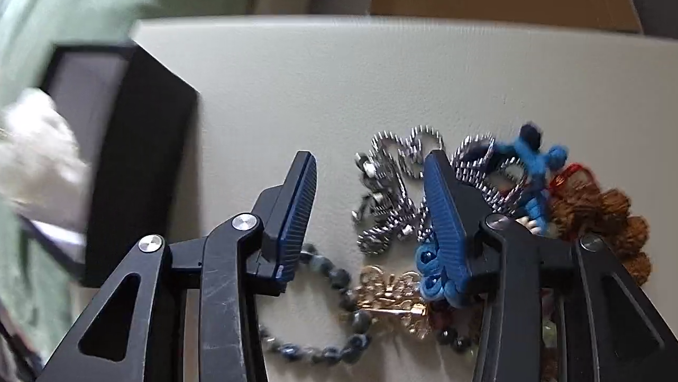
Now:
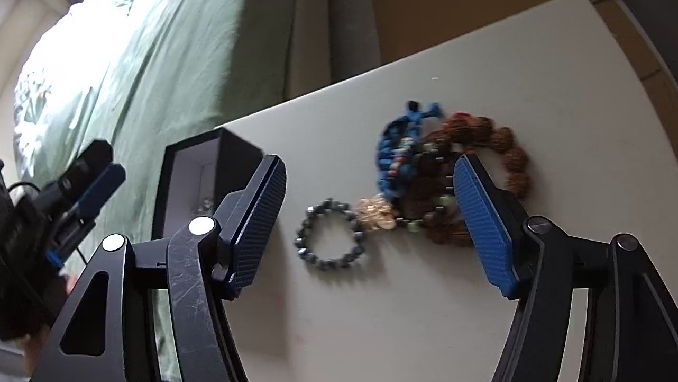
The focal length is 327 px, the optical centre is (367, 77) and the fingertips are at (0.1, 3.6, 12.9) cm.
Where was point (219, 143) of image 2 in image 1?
[125, 66]
